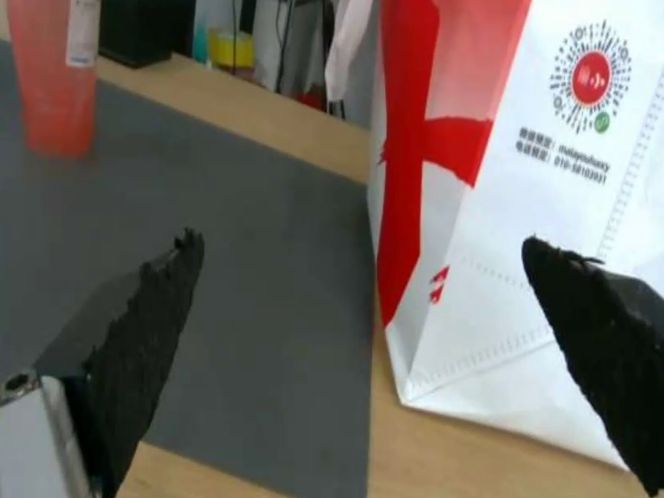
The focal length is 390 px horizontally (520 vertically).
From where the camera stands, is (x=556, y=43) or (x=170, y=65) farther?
(x=170, y=65)

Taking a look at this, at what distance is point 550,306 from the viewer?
111 millimetres

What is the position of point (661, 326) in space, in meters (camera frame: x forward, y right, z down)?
(0.081, 0.069, 0.012)

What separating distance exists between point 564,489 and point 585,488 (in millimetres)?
21

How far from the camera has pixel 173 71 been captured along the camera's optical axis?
628 millimetres

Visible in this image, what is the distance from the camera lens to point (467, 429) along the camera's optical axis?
30.8cm

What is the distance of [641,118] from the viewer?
7.98 inches

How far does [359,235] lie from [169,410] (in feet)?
0.885

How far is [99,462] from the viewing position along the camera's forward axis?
0.256 ft

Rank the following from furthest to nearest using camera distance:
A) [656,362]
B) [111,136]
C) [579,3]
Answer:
1. [111,136]
2. [579,3]
3. [656,362]

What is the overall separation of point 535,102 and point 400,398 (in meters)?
0.170

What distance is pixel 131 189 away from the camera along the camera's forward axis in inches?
15.04

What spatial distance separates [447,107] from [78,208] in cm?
31.3

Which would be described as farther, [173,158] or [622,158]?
[173,158]

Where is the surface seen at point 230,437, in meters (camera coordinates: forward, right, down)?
(0.244, -0.063, 0.088)

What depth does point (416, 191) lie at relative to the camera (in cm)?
25.4

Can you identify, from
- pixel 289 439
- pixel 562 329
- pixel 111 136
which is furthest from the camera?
pixel 111 136

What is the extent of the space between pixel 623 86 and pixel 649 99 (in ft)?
0.049

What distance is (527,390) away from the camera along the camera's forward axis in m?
0.273

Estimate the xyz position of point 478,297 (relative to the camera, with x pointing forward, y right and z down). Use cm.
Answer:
(24.9, 9.3, 2.3)

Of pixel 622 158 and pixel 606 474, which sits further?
pixel 606 474

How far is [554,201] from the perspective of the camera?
0.221 m

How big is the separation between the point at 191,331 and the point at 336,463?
0.418ft
